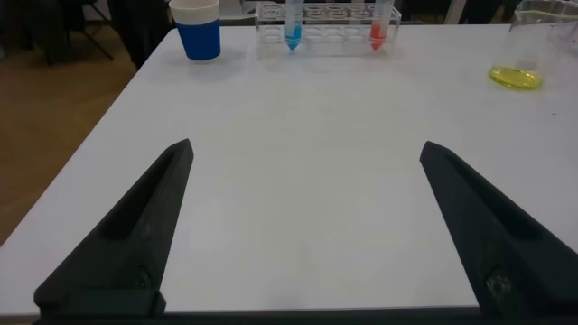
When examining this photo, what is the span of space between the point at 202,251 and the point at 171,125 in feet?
0.634

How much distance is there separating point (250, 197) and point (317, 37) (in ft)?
1.230

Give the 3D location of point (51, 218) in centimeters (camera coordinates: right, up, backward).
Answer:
(-21.7, -5.3, -27.1)

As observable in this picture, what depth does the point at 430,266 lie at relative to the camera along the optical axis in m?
0.235

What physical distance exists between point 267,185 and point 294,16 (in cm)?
31.5

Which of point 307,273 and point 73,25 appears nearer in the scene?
point 307,273

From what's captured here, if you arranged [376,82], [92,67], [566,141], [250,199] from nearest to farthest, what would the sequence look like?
[250,199], [566,141], [376,82], [92,67]

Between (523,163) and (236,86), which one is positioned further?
(236,86)

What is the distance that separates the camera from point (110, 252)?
7.5cm

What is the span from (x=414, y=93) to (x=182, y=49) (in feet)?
1.354

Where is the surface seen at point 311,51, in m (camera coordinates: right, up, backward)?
(0.050, 0.200, -0.528)

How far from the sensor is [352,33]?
1.898 ft

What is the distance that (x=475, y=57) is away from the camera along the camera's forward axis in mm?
514

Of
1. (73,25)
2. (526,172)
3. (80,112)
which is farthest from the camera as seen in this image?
(73,25)

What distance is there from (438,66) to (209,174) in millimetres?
422

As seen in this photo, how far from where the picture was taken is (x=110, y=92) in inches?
71.98

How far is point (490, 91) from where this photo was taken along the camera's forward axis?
0.429m

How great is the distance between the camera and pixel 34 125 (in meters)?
1.575

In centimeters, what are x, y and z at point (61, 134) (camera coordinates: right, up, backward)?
(-116.9, 13.9, -152.2)

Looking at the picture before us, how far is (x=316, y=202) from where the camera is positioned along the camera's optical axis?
0.283 metres

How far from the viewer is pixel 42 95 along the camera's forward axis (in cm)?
180.9

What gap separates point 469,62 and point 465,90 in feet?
0.348

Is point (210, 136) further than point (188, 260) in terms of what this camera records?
Yes
